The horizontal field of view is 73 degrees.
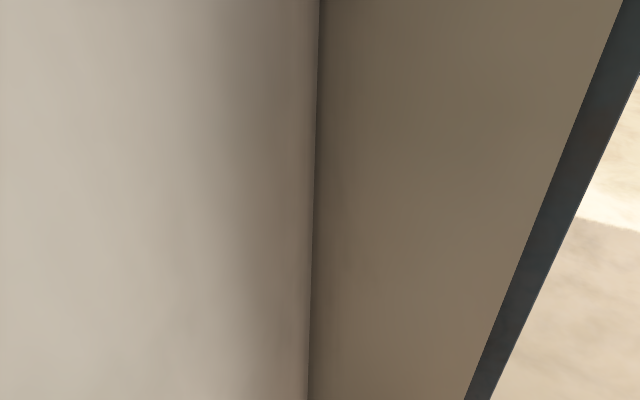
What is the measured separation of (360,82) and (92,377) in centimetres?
23.4

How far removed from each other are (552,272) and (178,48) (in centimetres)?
110.1

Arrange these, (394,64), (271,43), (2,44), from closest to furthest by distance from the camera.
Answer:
(2,44) < (271,43) < (394,64)

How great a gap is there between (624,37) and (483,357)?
0.332 meters

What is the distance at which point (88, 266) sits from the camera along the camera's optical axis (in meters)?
0.154

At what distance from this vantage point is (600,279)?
3.385 feet

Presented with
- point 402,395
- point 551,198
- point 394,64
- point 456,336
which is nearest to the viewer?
point 394,64

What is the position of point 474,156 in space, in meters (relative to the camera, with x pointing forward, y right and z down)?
(0.297, 0.107, -0.030)

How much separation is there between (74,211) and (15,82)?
0.045 metres

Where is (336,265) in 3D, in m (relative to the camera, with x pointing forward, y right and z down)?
(0.404, 0.016, 0.062)

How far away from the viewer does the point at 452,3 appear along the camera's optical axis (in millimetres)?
254

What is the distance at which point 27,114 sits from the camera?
11.9cm

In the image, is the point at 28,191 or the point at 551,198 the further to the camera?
the point at 551,198

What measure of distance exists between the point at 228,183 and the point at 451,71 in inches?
6.21

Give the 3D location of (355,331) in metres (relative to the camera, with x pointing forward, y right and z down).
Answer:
(0.443, 0.037, 0.136)

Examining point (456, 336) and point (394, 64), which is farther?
point (456, 336)

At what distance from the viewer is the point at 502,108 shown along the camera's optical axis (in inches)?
10.76

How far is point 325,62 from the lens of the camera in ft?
0.996

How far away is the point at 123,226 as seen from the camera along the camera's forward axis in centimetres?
16.5

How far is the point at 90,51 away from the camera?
0.437 feet

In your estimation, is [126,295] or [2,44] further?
[126,295]

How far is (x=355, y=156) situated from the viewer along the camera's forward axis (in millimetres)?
334

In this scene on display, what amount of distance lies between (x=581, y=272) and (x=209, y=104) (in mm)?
1119
